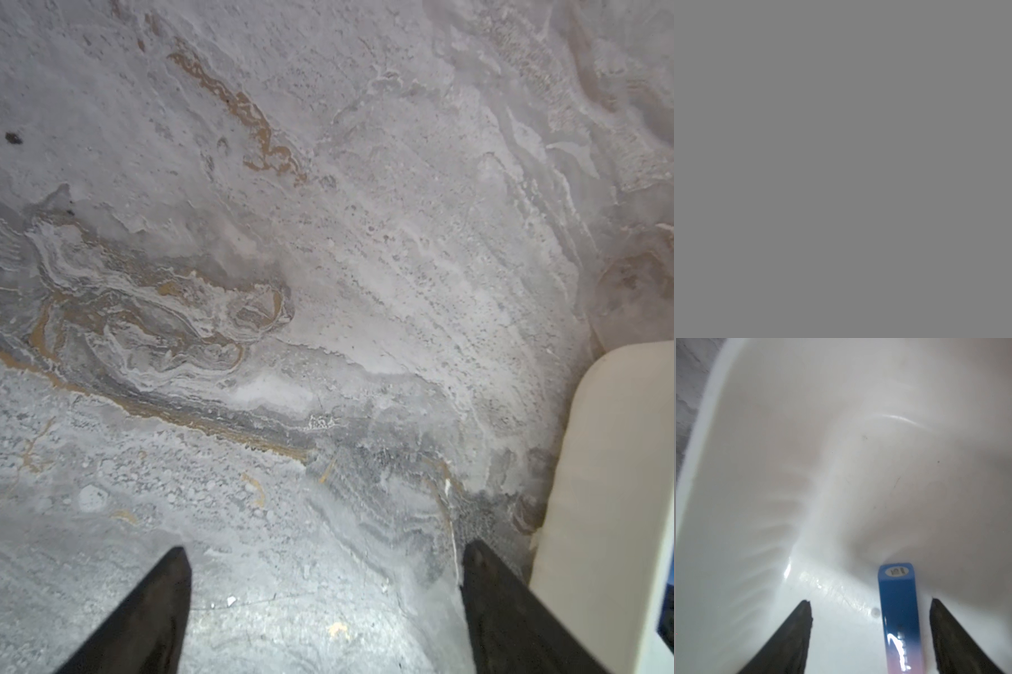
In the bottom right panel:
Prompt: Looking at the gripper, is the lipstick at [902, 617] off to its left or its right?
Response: right

